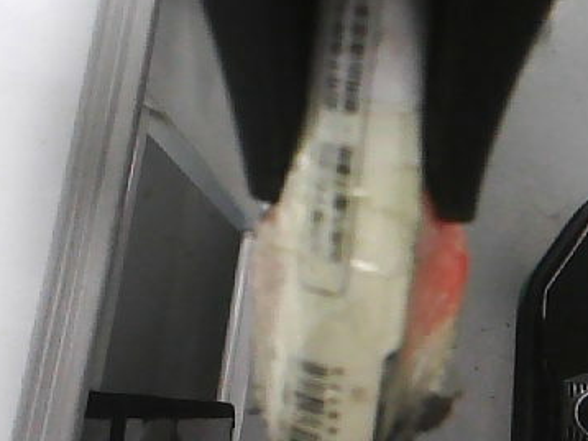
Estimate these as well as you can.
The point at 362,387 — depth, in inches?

3.8 in

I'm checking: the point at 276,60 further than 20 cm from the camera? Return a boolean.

false

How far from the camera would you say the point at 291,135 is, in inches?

3.6 in

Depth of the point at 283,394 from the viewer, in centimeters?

10.0 cm

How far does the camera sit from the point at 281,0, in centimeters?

8.2 cm

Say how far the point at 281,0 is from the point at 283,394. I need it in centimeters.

4.7 cm

